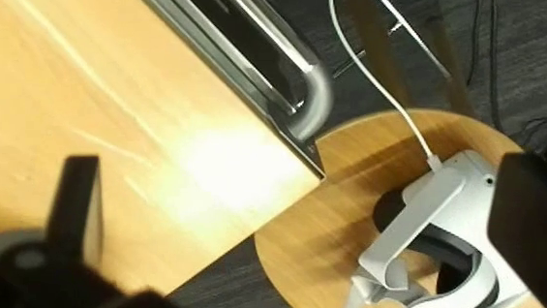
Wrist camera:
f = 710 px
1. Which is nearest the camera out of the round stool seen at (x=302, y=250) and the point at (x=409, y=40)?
The round stool seen at (x=302, y=250).
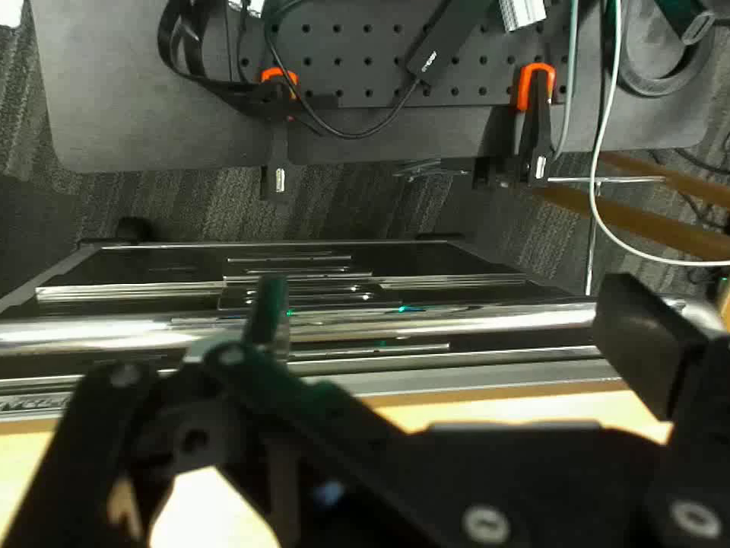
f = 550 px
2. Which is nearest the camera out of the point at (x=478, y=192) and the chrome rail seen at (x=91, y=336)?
The chrome rail seen at (x=91, y=336).
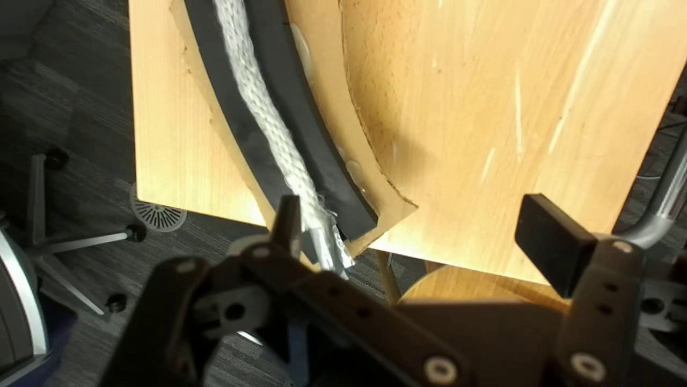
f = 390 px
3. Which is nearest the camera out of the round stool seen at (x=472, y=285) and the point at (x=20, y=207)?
The round stool seen at (x=472, y=285).
